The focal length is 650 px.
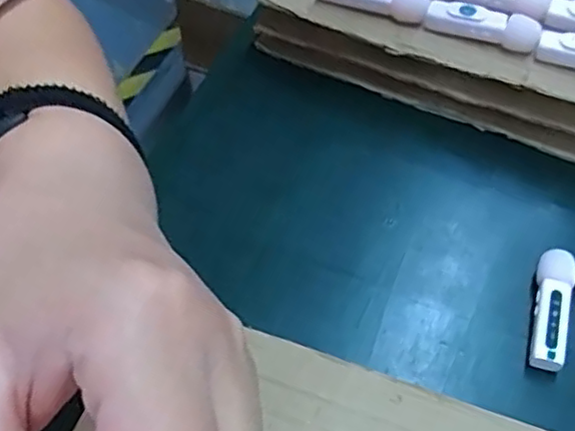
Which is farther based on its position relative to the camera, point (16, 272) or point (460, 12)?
point (460, 12)

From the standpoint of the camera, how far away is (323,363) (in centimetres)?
28.1

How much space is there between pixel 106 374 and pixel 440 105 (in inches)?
12.18

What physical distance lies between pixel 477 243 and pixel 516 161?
0.228 ft

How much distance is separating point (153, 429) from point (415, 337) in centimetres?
20.9

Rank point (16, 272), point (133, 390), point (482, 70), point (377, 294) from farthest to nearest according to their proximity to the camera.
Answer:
point (482, 70), point (377, 294), point (16, 272), point (133, 390)

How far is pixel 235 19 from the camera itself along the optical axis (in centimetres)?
101.3

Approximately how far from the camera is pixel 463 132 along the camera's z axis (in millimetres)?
397

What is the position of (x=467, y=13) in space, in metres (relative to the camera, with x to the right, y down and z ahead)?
(0.103, -0.114, 0.369)

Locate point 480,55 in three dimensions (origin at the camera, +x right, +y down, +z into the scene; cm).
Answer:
(11.1, -9.2, 37.1)

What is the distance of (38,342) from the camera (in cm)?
14.4

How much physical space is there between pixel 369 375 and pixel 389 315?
0.051 m

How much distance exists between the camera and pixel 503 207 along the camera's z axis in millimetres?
369

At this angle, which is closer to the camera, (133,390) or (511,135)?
(133,390)

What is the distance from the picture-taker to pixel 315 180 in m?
0.377

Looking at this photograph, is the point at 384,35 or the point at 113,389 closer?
the point at 113,389

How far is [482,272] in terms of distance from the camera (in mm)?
339

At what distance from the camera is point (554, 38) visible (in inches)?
14.05

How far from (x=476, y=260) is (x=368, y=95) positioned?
0.132 m

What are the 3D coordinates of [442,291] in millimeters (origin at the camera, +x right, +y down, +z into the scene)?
(81, 39, 331)

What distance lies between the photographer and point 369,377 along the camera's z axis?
27.8cm

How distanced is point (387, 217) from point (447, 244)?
3.7 cm

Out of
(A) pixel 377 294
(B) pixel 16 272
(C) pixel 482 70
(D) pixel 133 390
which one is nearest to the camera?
(D) pixel 133 390
